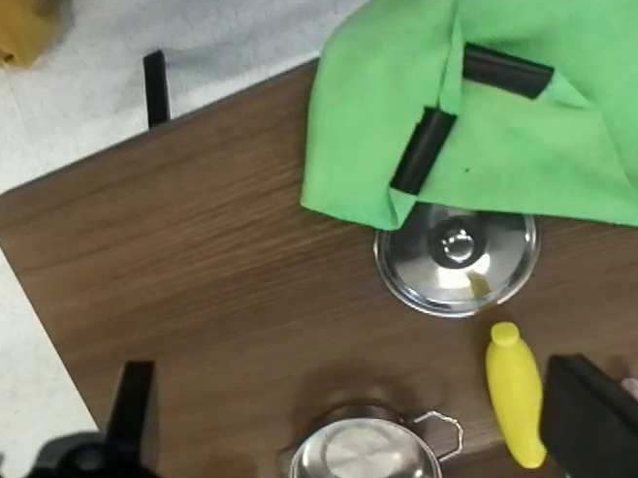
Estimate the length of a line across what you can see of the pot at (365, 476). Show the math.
Actual span ≈ 10.4 cm
Edges: (289, 466), (441, 477)
Apparent span = √((441 − 289)² + (477 − 466)²) = 152 px
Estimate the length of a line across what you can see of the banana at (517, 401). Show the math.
Actual span ≈ 9.9 cm
Edges: (501, 322), (532, 468)
Apparent span = √((532 − 501)² + (468 − 322)²) = 149 px
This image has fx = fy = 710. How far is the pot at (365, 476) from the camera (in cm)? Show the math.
Depth = focal length × actual span ÷ apparent span = 710 × 10.4 ÷ 152 = 48.6 cm
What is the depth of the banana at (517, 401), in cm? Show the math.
Depth = focal length × actual span ÷ apparent span = 710 × 9.9 ÷ 149 = 47.2 cm
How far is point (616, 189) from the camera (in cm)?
40.2
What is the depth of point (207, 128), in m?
0.435
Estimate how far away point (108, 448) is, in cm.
11.7
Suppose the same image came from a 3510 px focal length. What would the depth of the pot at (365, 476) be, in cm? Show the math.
Depth = focal length × actual span ÷ apparent span = 3510 × 10.4 ÷ 152 = 240.2 cm
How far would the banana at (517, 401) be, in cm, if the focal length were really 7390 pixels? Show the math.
Depth = focal length × actual span ÷ apparent span = 7390 × 9.9 ÷ 149 = 491.0 cm
